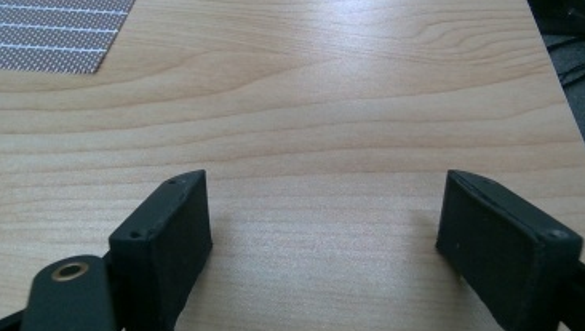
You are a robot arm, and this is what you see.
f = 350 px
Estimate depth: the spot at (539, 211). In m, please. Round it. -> about 0.07 m
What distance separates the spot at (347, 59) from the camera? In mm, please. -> about 143 mm
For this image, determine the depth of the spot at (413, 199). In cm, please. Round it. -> about 11 cm
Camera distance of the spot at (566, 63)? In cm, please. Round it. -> about 108 cm
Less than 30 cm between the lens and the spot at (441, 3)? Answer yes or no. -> yes
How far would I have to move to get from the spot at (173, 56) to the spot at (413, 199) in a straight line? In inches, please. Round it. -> about 4 in
